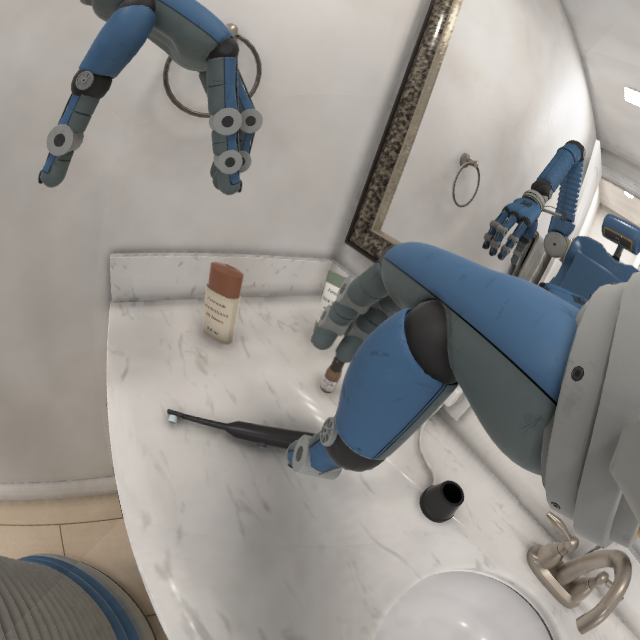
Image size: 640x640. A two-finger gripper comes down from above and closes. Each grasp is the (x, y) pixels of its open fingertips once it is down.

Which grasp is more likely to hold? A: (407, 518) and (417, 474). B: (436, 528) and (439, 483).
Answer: B

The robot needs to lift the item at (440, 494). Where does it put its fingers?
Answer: [[419, 491], [456, 515]]

